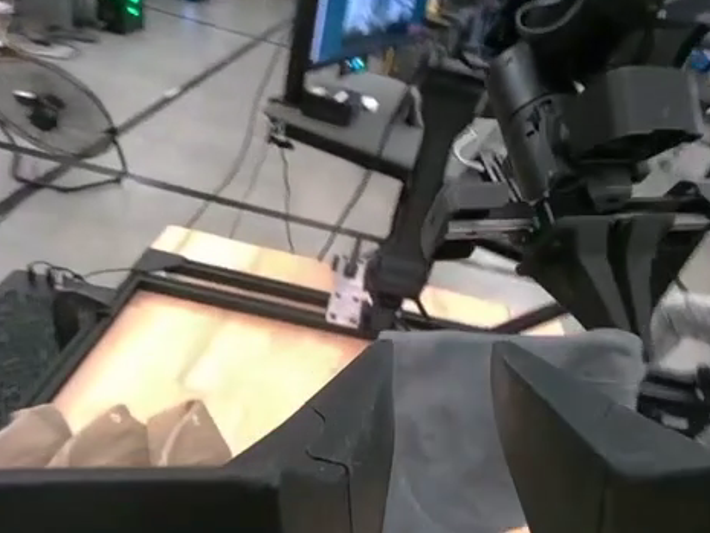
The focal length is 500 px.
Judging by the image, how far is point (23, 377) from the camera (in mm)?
897

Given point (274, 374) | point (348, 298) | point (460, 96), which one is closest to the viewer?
point (460, 96)

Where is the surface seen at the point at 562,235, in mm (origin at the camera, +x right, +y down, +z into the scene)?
(113, -17, 262)

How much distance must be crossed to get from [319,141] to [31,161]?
2.184m

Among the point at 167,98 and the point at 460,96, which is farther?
the point at 167,98

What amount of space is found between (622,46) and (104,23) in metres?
5.389

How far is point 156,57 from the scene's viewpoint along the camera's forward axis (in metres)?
4.373

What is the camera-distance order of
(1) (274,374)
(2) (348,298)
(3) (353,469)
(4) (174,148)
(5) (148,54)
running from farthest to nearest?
(5) (148,54) > (4) (174,148) > (2) (348,298) > (1) (274,374) > (3) (353,469)

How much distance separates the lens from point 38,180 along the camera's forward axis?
2473mm

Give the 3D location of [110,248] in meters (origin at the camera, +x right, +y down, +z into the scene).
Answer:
(-1.052, -0.078, 2.208)

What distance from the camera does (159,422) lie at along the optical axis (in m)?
0.408

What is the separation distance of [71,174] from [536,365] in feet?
9.649

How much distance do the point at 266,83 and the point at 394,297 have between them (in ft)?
14.169

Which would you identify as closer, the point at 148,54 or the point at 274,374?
the point at 274,374

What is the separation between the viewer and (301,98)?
1.110 meters

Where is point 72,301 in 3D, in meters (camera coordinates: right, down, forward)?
(-0.375, 0.047, 0.682)

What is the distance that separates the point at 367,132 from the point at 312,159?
7.856ft

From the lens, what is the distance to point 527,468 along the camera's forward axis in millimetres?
82

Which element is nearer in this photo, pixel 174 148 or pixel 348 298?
pixel 348 298

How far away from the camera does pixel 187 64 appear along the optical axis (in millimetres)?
4395

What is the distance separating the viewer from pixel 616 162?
10.34 inches

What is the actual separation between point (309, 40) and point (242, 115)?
300.8 centimetres

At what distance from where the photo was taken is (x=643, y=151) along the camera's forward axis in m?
0.247
